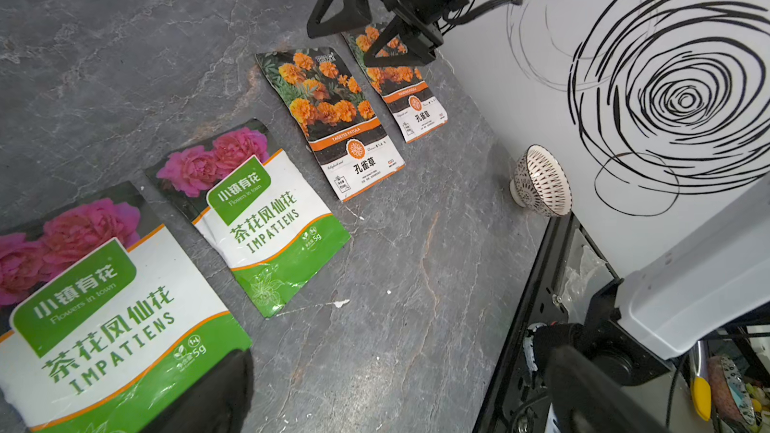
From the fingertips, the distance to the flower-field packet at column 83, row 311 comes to 22.2 centimetres.
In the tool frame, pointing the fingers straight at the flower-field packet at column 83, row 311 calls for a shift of 19.4 centimetres to the left and 7.1 centimetres down.
